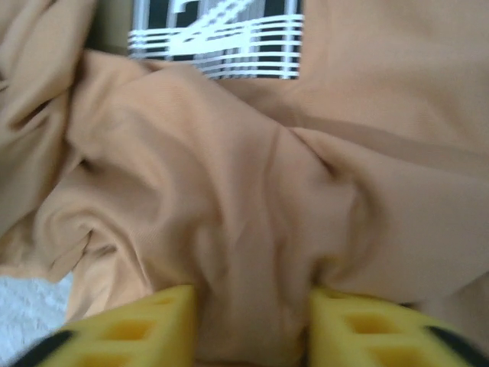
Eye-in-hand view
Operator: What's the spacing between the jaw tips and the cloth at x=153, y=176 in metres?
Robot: The Euclidean distance from the gripper fingertips to the cloth at x=153, y=176 is 0.048 m.
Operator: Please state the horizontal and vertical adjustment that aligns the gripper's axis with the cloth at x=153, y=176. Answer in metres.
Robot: To line the gripper up with the cloth at x=153, y=176 in its own frame, it should move 0.029 m to the left and 0.035 m up.
